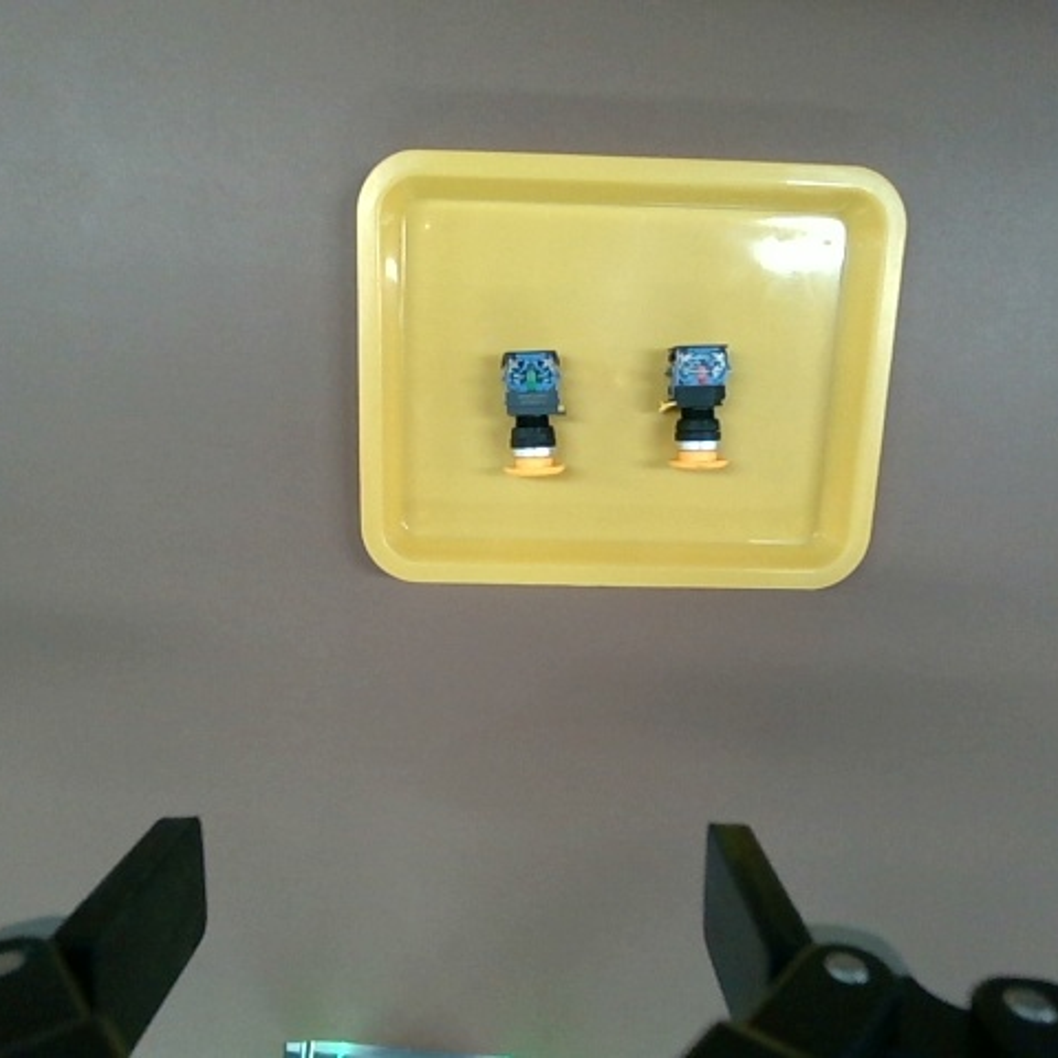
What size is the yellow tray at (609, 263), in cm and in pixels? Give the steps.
Physical size ≈ 33.1 cm
Edge pixels: (360, 364), (887, 377)
Size in pixels = √((887 − 360)² + (377 − 364)²) = 527 px
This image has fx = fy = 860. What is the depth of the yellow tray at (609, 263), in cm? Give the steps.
Depth = focal length × physical size / size in pixels = 860 × 33.1 / 527 = 54.0 cm
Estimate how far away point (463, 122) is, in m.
0.52
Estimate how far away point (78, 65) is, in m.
0.51
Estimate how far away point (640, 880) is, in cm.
63.7
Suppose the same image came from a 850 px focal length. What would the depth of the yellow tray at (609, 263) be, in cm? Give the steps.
Depth = focal length × physical size / size in pixels = 850 × 33.1 / 527 = 53.4 cm
